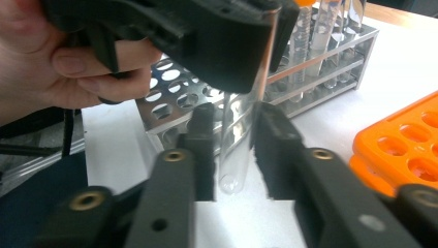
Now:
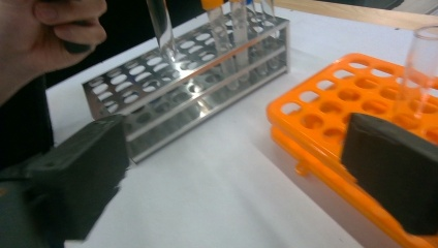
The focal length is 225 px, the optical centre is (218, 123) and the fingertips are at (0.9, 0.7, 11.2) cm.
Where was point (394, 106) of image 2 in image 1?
out of view
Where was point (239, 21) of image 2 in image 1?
[323, 24]
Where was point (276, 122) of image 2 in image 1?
[366, 155]
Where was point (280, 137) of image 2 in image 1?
[360, 169]
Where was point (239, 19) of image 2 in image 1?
[324, 22]
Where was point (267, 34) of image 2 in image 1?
[349, 45]
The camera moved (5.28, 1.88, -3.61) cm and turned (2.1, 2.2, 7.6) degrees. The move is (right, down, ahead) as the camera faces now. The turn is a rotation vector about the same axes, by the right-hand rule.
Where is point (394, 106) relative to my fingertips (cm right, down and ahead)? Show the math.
Same point in image 1: out of view, so can't triangulate
Depth by eye ≈ 16.5 cm
Right of the camera = (x − centre x) × depth / focal length = (394 − 218) × 16.5 / 225 = 12.9 cm
Down from the camera = (y − centre y) × depth / focal length = (106 − 123) × 16.5 / 225 = -1.2 cm
From the fingertips = (right, down, depth) − fingertips = (12.9, -1.2, 16.5) − (0.9, 0.7, 11.2) = (12.0, -1.9, 5.3) cm
Is that point where the fingertips would close? no
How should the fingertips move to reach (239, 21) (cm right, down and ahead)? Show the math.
Same point in image 1: (323, 24)
Lens distortion: small
Without the rotation = (323, 24) rotated by (-2.1, -2.2, -7.6) degrees = (298, 23)
Shift in x = 298 − 239 = 59 px
Pixels from centre = 298 − 218 = 80 px
Depth = (focal length × move right − pixels from centre × move ahead) / shift = (225 × 5.28 − 80 × (-3.61)) / 59 = (1188 − (-288.8)) / 59 = 1476.8 / 59 = 25.0 cm
Right of the camera = (x − centre x) × depth / focal length = (239 − 218) × 25.0 / 225 = 2.3 cm
Down from the camera = (y − centre y) × depth / focal length = (21 − 123) × 25.0 / 225 = -11.3 cm
From the fingertips = (right, down, depth) − fingertips = (2.3, -11.3, 25.0) − (0.9, 0.7, 11.2) = (1.4, -12.0, 13.8) cm
Is that point where the fingertips would close? no
